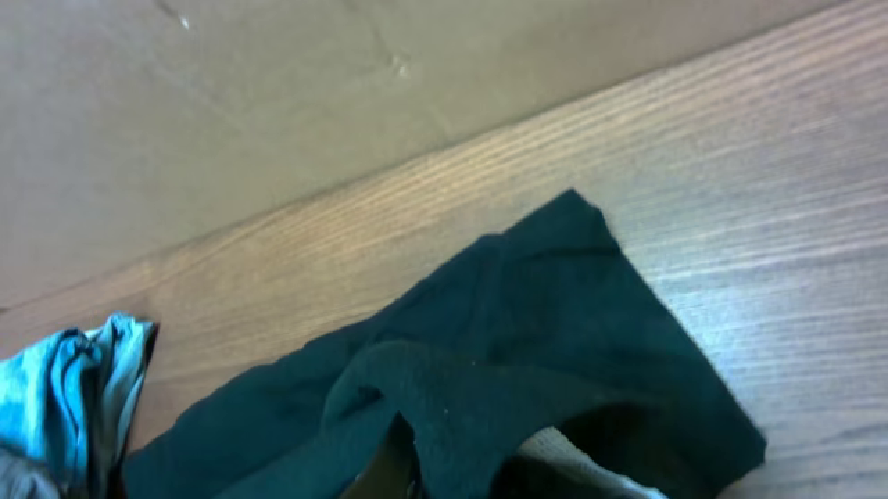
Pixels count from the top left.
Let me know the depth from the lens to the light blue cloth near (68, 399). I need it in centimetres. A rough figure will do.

About 46 cm.

